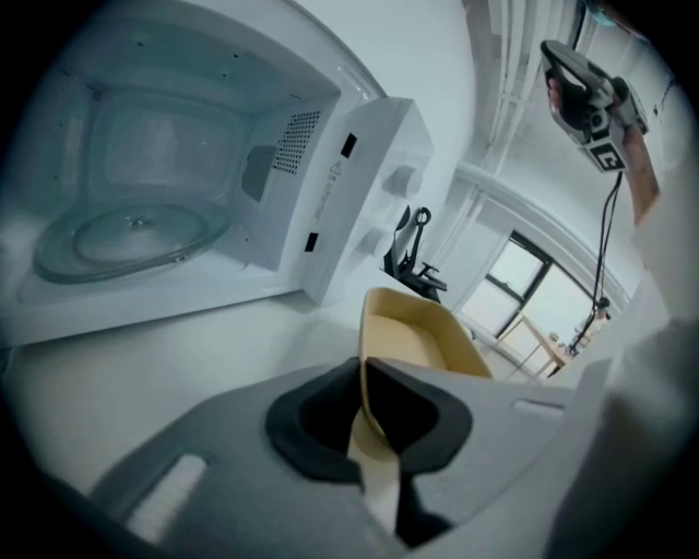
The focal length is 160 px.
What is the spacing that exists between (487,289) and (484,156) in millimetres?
2171

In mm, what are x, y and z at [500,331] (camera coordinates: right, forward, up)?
(2408, 2126, -871)

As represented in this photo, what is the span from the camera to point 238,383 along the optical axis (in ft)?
0.33

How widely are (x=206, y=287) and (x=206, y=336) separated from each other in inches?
1.75

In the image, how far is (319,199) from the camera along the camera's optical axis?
0.504ft

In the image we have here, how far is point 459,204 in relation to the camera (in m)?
2.37

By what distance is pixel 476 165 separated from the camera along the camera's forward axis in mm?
2017

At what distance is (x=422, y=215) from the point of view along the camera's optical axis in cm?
166.2

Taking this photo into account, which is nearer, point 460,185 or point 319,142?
point 319,142

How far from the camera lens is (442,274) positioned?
2.46 metres

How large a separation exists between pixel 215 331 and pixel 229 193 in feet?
0.95

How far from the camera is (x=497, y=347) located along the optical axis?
2102 millimetres

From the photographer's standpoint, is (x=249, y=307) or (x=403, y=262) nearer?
(x=249, y=307)

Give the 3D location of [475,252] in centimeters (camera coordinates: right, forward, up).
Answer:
(188.4, 222.2, 40.6)

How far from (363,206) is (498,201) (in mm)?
3028

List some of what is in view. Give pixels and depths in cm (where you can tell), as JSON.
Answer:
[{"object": "white tabletop", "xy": [165, 361]}, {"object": "open white microwave", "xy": [329, 165], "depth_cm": 13.5}]

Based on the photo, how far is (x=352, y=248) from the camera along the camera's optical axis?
0.606ft

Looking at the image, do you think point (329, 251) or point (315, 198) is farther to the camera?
point (329, 251)
